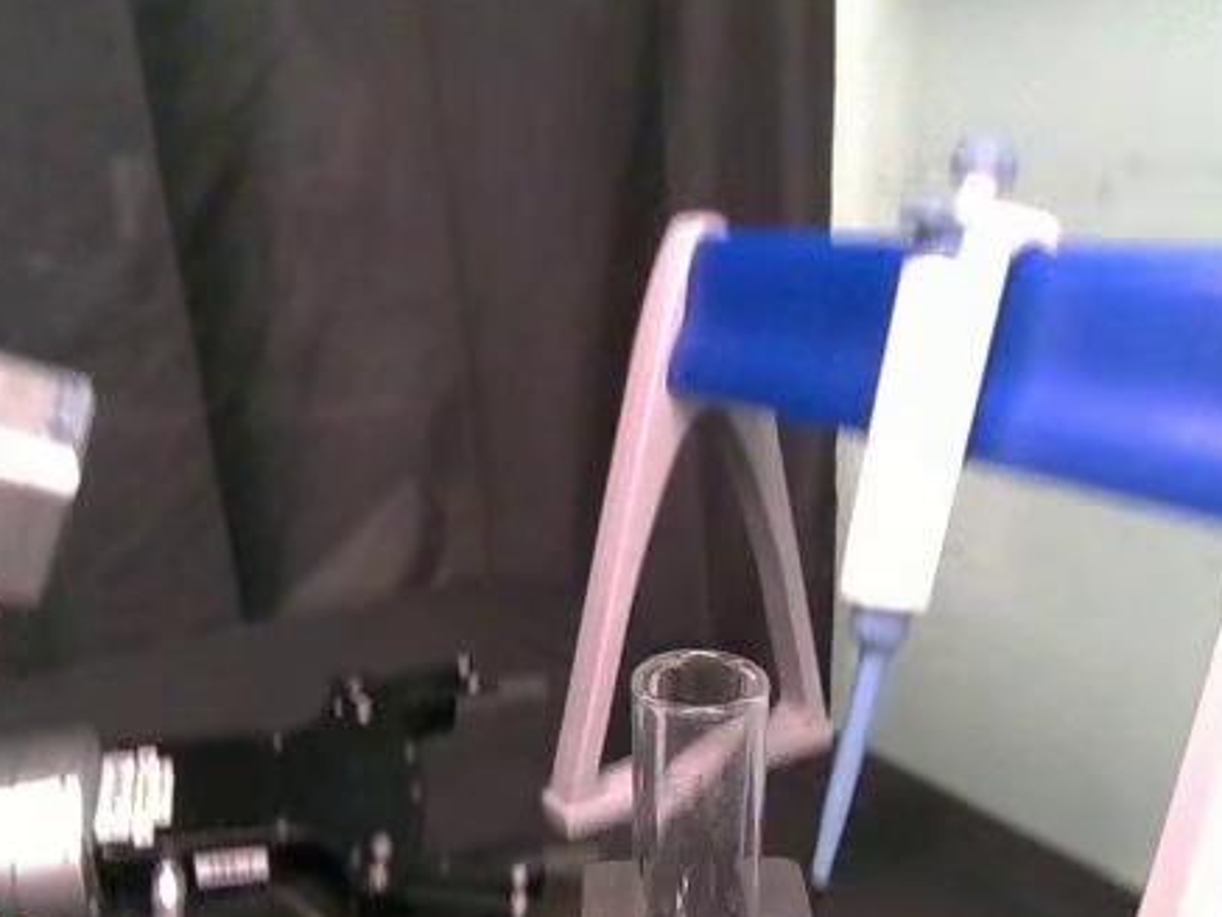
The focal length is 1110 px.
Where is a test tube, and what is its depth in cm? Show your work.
Location: (700, 834)
Edge pixels: (639, 893), (759, 892)
Apparent span = sqrt((759 - 639)**2 + (893 - 892)**2) = 120 px
True span ~ 1.5 cm
Distance = focal length * true span / apparent span = 1110 * 1.5 / 120 = 13.9 cm
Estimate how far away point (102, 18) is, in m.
0.618
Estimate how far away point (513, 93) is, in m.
0.762
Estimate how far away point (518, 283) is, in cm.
80.9
